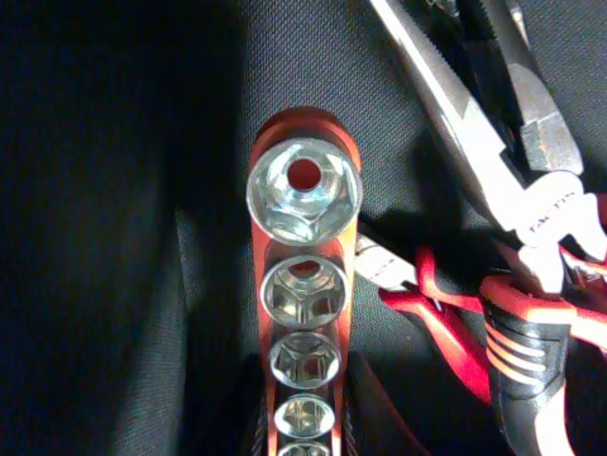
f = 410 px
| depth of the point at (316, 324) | 7 cm |
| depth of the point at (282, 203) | 6 cm |
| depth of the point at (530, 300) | 9 cm |
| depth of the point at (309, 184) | 6 cm |
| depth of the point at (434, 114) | 7 cm |
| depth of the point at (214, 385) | 15 cm |
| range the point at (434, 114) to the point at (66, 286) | 7 cm |
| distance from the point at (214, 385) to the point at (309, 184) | 11 cm |
